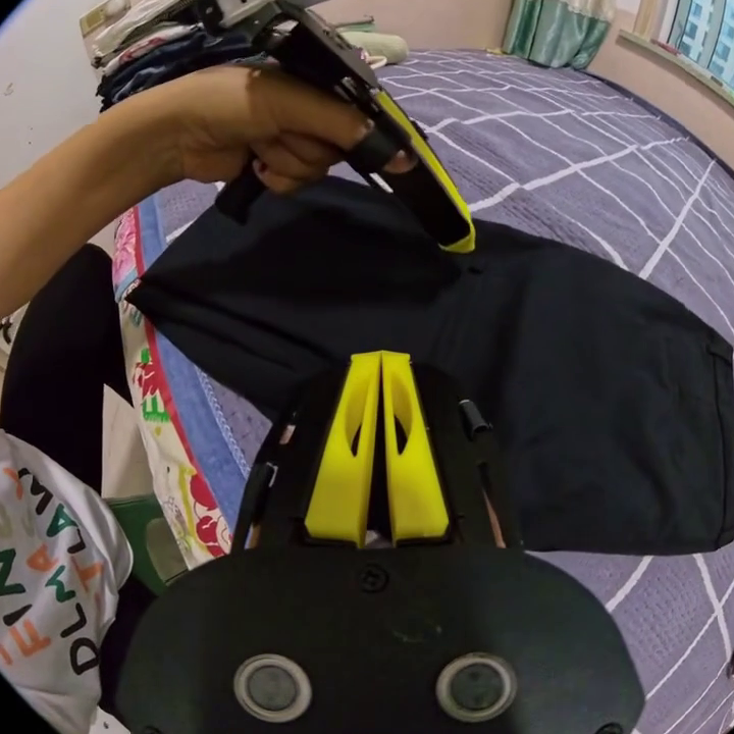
From this vantage point, how far off is the pants at (x=594, y=394)? ~0.204 m.
Tell me: the surface at (x=552, y=198) or the surface at (x=543, y=350), which is nearer the camera? The surface at (x=543, y=350).
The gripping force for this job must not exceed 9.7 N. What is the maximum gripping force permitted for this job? 9.7 N
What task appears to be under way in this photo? A person appears to be folding or arranging a garment on a bed using hand-held grippers.
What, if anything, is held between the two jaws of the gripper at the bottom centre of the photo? Nothing appears to be held between those jaws, which are closed together.
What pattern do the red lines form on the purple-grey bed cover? The lines on the bed cover are white rather than red, and they form a grid-like pattern.
